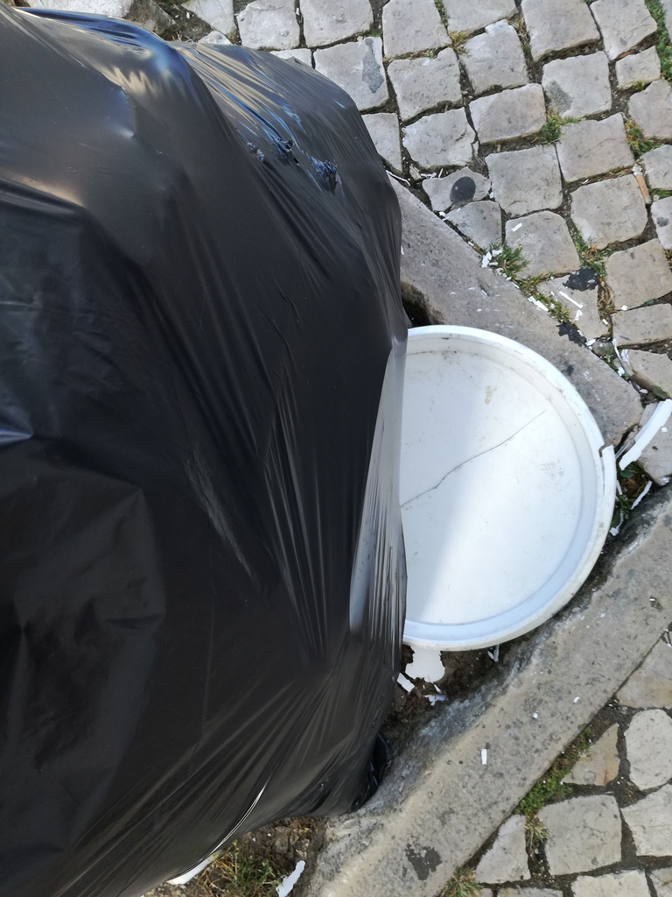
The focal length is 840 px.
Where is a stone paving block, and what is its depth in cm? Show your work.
Location: (582, 834)
Endpoints: (549, 862), (618, 805)
Size in the image = sqrt((618 - 549)^2 + (862 - 805)^2) = 89 px
Actual size ≈ 9.0 cm
Distance from the camera = focal length * actual size / size in the image = 840 * 9.0 / 89 = 84.9 cm
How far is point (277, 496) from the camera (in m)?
0.576
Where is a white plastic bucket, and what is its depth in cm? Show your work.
Location: (494, 487)
Endpoints: (492, 334), (497, 643)
Size in the image = sqrt((497 - 492)^2 + (643 - 334)^2) = 309 px
Actual size ≈ 31.7 cm
Distance from the camera = focal length * actual size / size in the image = 840 * 31.7 / 309 = 86.2 cm
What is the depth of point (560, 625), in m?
0.849
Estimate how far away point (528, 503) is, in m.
0.850
